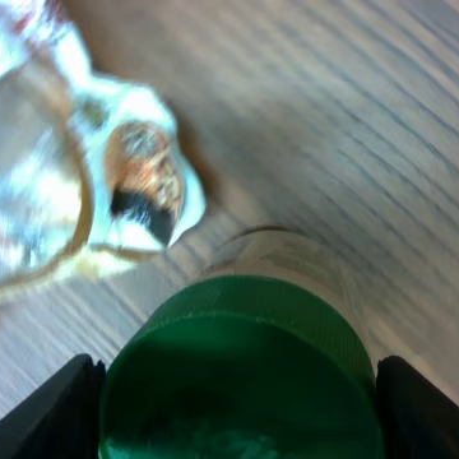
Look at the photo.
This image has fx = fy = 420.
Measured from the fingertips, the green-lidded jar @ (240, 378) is 2.1cm away.
